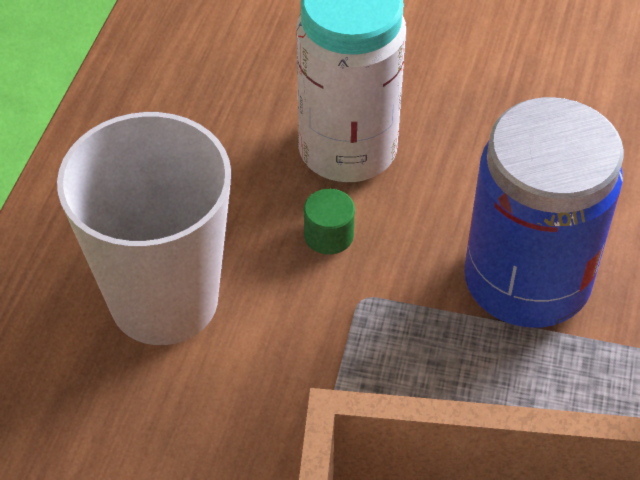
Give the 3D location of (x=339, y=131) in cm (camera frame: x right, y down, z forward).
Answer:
(1.1, -6.2, 76.7)

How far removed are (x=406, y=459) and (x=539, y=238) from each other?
14.1cm

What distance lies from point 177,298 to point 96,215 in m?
0.07

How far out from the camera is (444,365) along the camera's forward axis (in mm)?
731

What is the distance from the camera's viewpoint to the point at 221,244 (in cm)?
69.8

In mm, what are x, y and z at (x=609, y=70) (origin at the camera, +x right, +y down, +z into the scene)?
(185, -109, 866)

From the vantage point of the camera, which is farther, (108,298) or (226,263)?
(226,263)

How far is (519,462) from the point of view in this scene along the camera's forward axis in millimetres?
594

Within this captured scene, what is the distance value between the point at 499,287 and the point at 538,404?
65 mm

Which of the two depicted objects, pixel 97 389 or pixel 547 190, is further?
pixel 97 389

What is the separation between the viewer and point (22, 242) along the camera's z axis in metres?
0.78

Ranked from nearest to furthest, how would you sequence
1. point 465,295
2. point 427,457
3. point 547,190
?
point 427,457
point 547,190
point 465,295

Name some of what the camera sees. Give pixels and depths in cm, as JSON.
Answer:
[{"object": "jar", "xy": [349, 86], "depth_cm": 73.6}]

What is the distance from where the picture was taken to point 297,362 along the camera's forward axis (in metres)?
0.73

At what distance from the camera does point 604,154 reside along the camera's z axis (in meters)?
0.67

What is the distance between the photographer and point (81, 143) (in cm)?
68.5

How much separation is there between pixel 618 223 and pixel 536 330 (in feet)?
0.31

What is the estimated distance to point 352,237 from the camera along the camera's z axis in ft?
2.55
